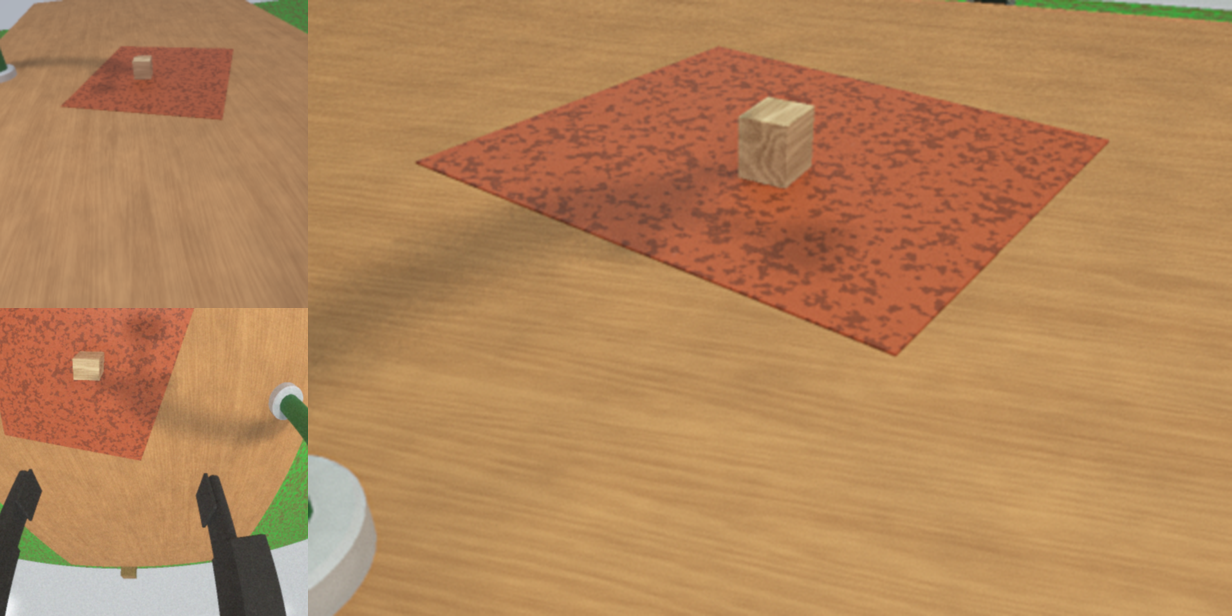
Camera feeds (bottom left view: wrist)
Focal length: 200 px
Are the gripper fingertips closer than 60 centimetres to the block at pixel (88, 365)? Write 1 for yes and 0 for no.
1
